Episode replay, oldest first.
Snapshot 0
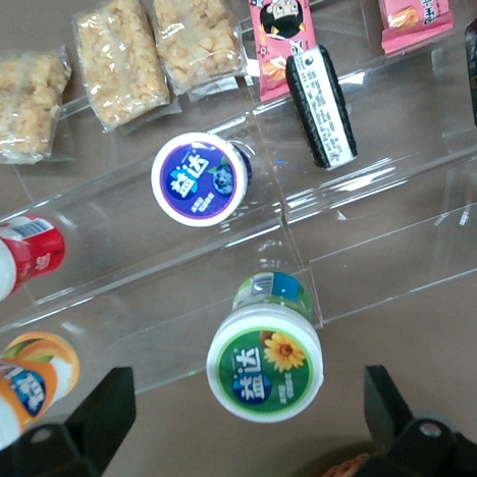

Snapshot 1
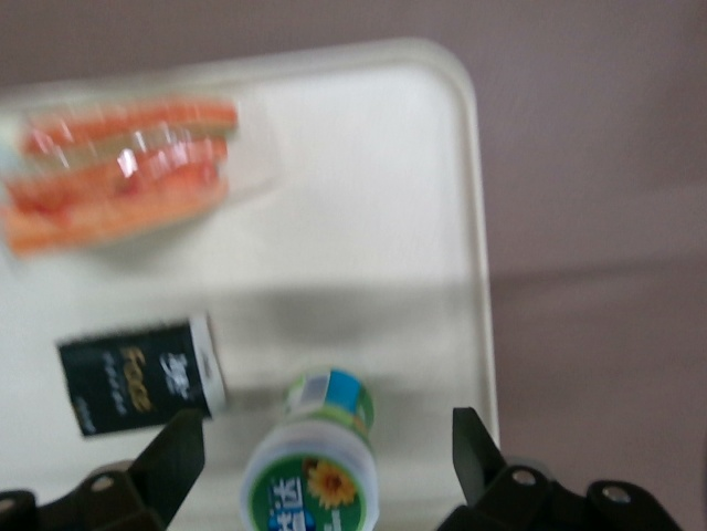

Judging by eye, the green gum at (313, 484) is 15.6 centimeters from the camera.
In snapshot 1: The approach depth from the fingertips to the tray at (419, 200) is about 8.3 centimeters.
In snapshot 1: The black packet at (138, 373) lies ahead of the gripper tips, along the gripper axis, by 5.8 centimeters.
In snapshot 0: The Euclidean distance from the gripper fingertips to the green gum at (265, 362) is 2.7 centimeters.
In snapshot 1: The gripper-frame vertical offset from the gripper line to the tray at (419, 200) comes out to 7.8 centimeters up.
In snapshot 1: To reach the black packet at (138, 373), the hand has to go left.
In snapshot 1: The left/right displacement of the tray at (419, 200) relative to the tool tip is 4.2 centimeters to the right.
